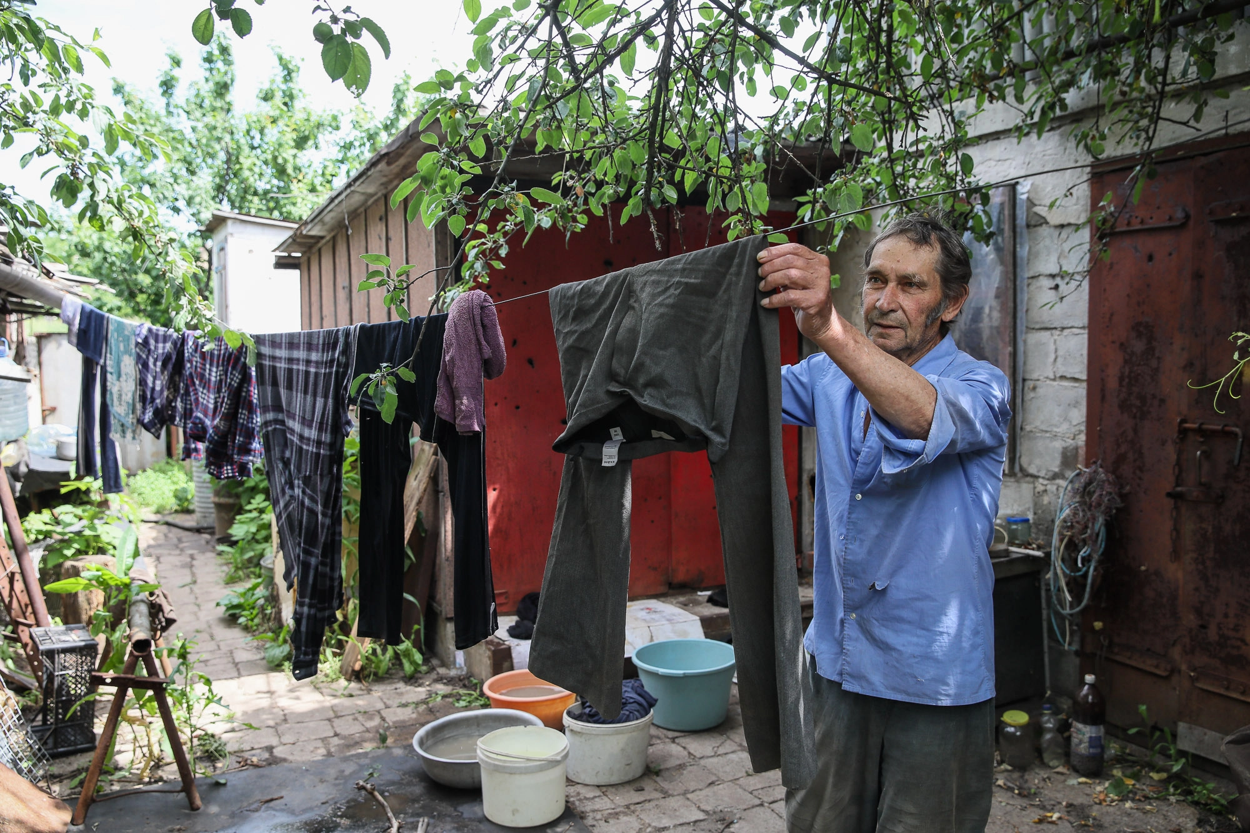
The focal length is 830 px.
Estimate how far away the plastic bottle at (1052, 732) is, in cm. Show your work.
Edge pixels: (1051, 704), (1051, 767)
True size ≈ 31.2 cm
Size in the image = 767 - 704 = 63 px
Distance = focal length × true size / size in the image = 830 × 31.2 / 63 = 411.0 cm
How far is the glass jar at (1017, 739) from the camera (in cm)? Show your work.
Edge pixels: (1014, 709), (1018, 769)
True size ≈ 28.9 cm
Size in the image = √((1018 - 1014)² + (769 - 709)²) = 60 px
Distance = focal length × true size / size in the image = 830 × 28.9 / 60 = 399.8 cm
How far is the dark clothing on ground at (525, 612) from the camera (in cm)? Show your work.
Edge pixels: (533, 591), (517, 639)
True size ≈ 31.2 cm
Size in the image = √((533 - 517)² + (639 - 591)²) = 51 px
Distance = focal length × true size / size in the image = 830 × 31.2 / 51 = 507.8 cm
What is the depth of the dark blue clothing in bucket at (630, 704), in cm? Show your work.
Edge pixels: (579, 720), (645, 689)
True size ≈ 36.1 cm
Size in the image = √((645 - 579)² + (720 - 689)²) = 73 px
Distance = focal length × true size / size in the image = 830 × 36.1 / 73 = 410.5 cm
